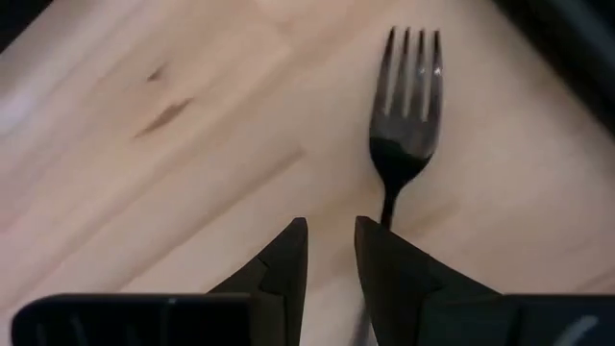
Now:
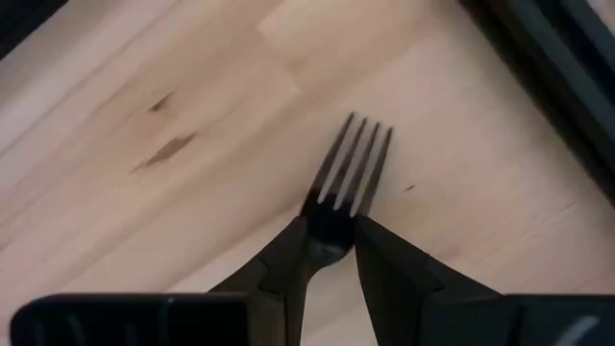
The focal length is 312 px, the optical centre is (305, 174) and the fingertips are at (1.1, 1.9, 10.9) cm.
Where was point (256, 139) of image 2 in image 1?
[249, 101]
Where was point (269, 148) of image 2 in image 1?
[263, 108]
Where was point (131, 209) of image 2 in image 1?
[130, 176]
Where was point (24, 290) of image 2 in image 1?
[24, 266]
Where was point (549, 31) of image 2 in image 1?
out of view
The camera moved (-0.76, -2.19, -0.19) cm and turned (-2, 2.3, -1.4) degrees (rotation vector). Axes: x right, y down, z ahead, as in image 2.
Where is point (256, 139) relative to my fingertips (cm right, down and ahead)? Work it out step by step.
Same point in image 1: (249, 101)
Lens distortion: small
With the camera's turn undone = (249, 101) rotated by (2, -2.3, 1.4) degrees = (237, 87)
Disparity in y = 87 - 139 = -52 px
Pixels from centre = 87 - 174 = -87 px
Depth = (focal length * move down - pixels from centre * move ahead) / disparity = (312 * (-2.19) - (-87) * (-0.19)) / (-52) = (-683.28 - 16.53) / (-52) = -699.81 / (-52) = 13.5 cm
Right of the camera = (x - centre x) * depth / focal length = (256 - 305) * 13.5 / 312 = -2.1 cm
Down from the camera = (y - centre y) * depth / focal length = (139 - 174) * 13.5 / 312 = -1.5 cm
Offset = (right, down, depth) - fingertips = (-2.1, -1.5, 13.5) - (1.1, 1.9, 10.9) = (-3.2, -3.4, 2.6) cm
Between the fingers? no
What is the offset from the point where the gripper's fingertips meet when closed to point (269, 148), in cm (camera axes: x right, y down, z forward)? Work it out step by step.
Same point in image 1: (263, 108)
Lens distortion: small
With the camera's turn undone = (263, 108) rotated by (2, -2.3, 1.4) degrees = (252, 95)
Disparity in y = 95 - 148 = -53 px
Pixels from centre = 95 - 174 = -79 px
Depth = (focal length * move down - pixels from centre * move ahead) / disparity = (312 * (-2.19) - (-79) * (-0.19)) / (-53) = (-683.28 - 15.01) / (-53) = -698.29 / (-53) = 13.2 cm
Right of the camera = (x - centre x) * depth / focal length = (269 - 305) * 13.2 / 312 = -1.5 cm
Down from the camera = (y - centre y) * depth / focal length = (148 - 174) * 13.2 / 312 = -1.1 cm
Offset = (right, down, depth) - fingertips = (-1.5, -1.1, 13.2) - (1.1, 1.9, 10.9) = (-2.6, -3.0, 2.3) cm
Between the fingers? no
